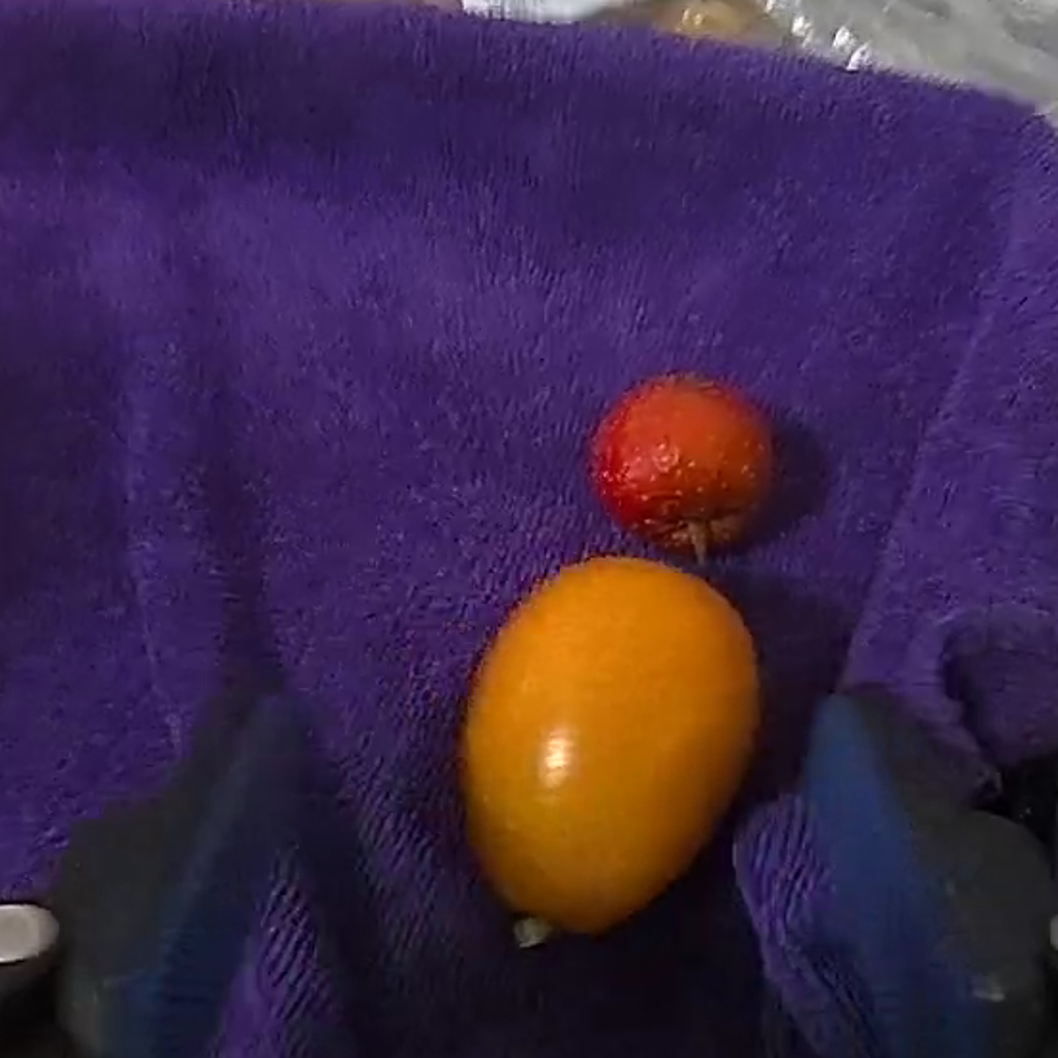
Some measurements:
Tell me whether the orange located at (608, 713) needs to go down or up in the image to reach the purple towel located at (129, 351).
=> Up
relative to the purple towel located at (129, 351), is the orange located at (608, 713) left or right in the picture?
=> Right
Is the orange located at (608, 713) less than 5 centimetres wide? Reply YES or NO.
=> YES
